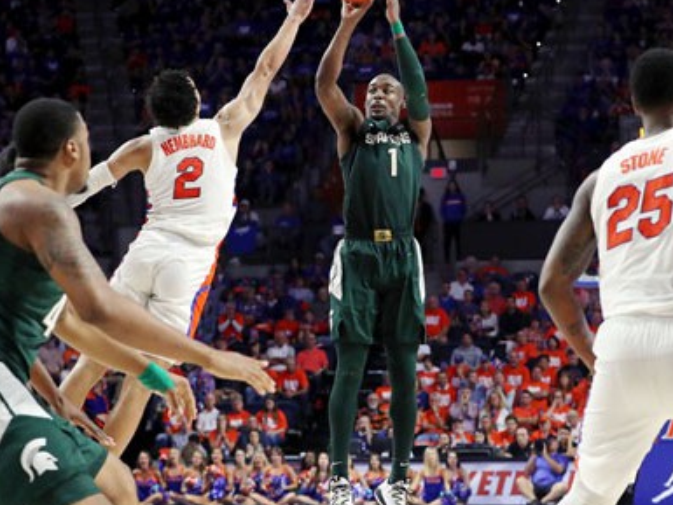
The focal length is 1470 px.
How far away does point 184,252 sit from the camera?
30.1 feet

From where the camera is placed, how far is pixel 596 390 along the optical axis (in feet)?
19.6

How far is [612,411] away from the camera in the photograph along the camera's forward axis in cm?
590

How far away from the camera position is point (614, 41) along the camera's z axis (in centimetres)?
2778

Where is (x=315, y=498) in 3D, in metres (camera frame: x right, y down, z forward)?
(-0.26, 3.03, 18.07)

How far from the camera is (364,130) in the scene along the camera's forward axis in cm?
967

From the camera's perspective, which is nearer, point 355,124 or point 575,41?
point 355,124

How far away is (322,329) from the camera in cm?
2211

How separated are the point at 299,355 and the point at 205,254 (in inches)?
452

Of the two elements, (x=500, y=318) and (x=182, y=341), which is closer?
(x=182, y=341)

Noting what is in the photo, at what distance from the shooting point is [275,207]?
85.6 feet

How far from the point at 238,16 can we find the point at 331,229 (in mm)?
8096

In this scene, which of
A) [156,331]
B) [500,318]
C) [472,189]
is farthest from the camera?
[472,189]

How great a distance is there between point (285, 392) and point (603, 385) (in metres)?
14.2

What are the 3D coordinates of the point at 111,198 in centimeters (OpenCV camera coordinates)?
(-392, -94, 2565)

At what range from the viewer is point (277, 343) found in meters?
21.0

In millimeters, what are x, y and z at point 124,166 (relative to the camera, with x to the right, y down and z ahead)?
(-1329, -539, 9274)

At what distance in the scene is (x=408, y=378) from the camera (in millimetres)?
9483

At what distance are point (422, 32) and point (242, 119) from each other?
20.4m

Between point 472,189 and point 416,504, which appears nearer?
point 416,504

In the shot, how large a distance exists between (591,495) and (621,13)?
2368 cm

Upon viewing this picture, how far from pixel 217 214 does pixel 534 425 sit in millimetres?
9513

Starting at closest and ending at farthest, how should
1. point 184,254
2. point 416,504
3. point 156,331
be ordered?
point 156,331
point 184,254
point 416,504
